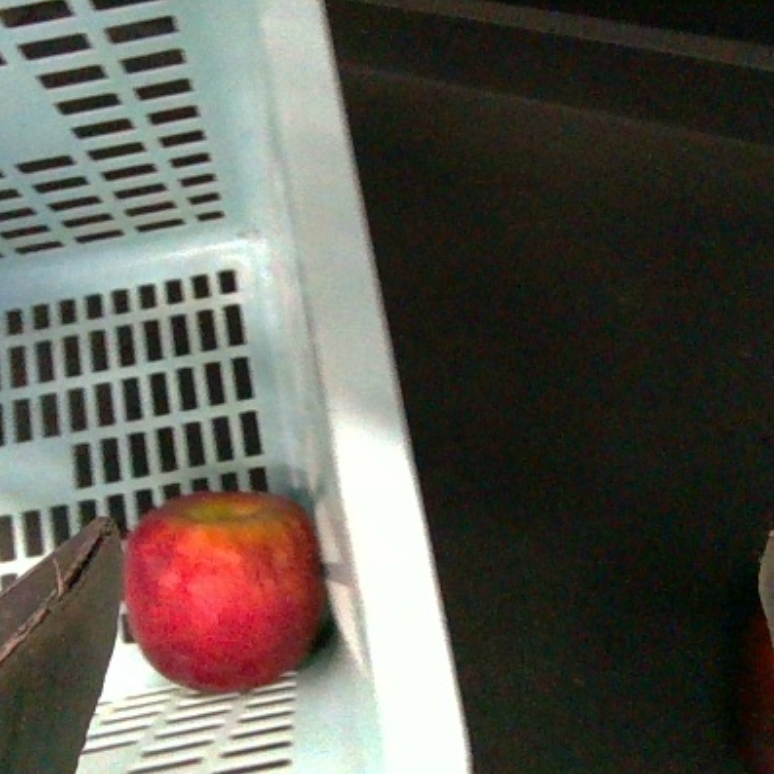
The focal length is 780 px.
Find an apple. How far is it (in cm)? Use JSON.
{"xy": [223, 564], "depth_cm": 27.7}
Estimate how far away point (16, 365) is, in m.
0.378
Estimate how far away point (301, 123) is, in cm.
20.7
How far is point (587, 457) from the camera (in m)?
0.477
